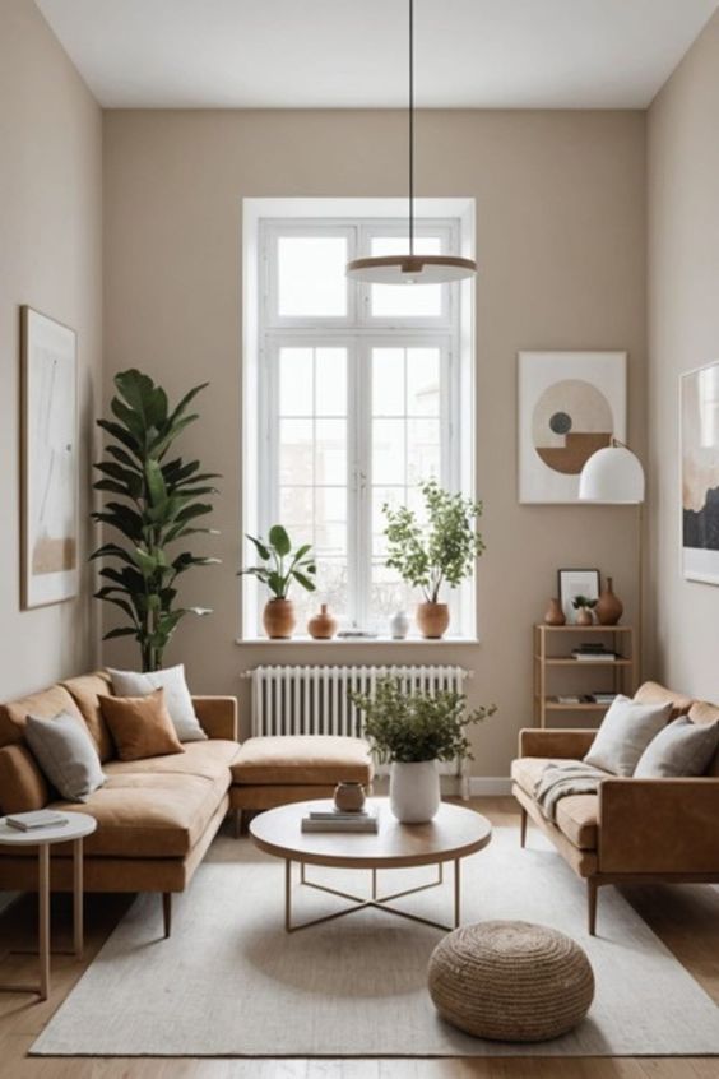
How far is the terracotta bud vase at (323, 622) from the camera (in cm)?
654.3
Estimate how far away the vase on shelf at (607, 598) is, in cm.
626.6
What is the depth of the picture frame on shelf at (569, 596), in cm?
643.4
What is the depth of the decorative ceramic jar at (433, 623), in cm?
648.8
